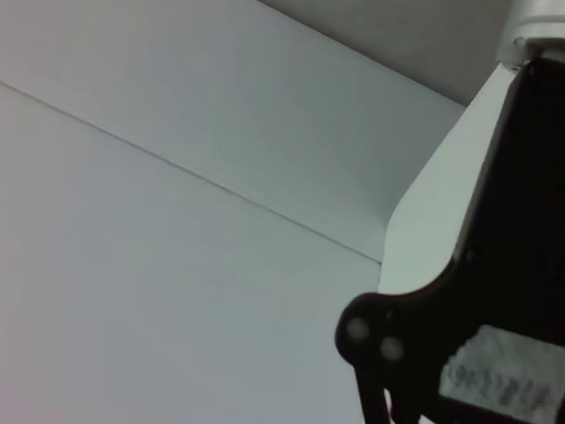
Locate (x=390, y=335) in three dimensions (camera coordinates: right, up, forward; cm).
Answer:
(2.7, -3.1, 19.6)

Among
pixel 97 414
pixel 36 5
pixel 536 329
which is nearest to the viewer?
pixel 536 329

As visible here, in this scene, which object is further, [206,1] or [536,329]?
[206,1]

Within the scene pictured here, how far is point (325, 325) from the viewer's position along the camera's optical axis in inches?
29.31

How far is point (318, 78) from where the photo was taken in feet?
3.359

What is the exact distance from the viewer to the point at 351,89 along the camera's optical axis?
1036 millimetres

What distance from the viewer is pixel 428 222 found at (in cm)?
75.7

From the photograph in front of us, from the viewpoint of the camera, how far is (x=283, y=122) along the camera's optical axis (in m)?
0.931

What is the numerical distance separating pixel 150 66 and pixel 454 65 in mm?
437

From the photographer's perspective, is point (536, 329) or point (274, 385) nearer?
point (536, 329)

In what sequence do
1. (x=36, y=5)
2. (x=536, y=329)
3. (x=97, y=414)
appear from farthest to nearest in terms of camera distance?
(x=36, y=5)
(x=97, y=414)
(x=536, y=329)

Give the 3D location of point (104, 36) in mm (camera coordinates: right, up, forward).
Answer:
(-205, 203, 904)

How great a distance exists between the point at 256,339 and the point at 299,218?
0.178 m

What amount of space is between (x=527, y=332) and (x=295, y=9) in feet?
3.116

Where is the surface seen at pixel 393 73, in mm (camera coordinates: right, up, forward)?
(158, 197, 1105)

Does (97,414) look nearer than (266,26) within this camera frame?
Yes

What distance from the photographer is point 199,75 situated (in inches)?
36.40

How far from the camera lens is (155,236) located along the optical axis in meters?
0.733

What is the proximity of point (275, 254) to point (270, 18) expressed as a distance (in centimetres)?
42.4

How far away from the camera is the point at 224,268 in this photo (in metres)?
0.741

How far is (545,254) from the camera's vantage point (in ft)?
0.635

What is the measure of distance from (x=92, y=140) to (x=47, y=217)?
115 mm
